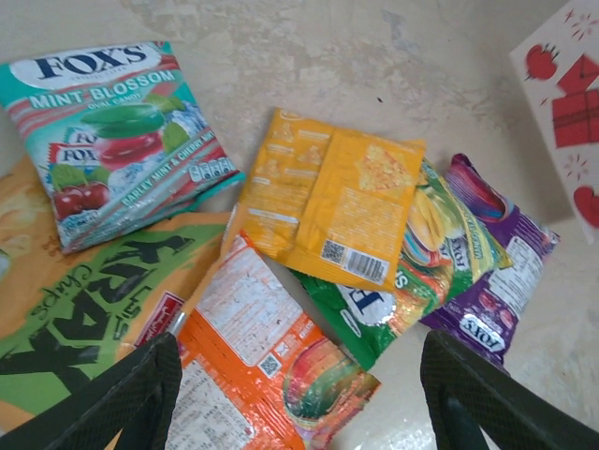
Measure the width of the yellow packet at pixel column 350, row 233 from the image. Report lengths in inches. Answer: 2.9
